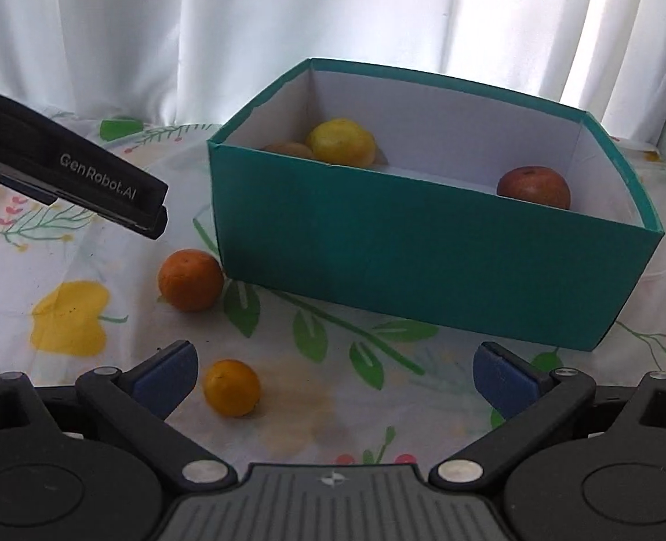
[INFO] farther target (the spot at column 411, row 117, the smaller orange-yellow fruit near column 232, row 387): spot at column 411, row 117
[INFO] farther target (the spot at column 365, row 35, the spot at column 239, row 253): spot at column 365, row 35
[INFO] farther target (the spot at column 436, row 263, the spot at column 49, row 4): spot at column 49, row 4
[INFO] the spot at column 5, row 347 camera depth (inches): 9
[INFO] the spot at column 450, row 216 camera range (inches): 9
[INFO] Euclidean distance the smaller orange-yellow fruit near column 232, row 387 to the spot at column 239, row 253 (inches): 4
